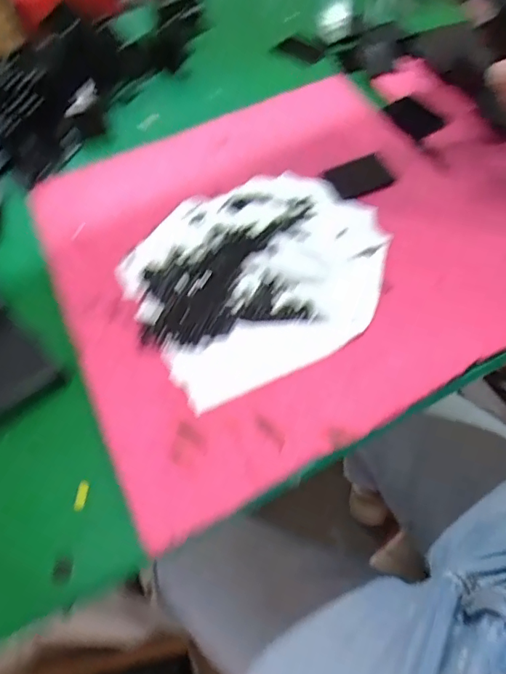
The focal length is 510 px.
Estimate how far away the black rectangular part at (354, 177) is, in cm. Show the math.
Edge pixels: (321, 177), (395, 180)
Real span ≈ 6.0 cm
Span in pixels = √((395 - 321)² + (180 - 177)²) = 74 px
Distance = focal length × real span / span in pixels = 510 × 6.0 / 74 = 41.4 cm
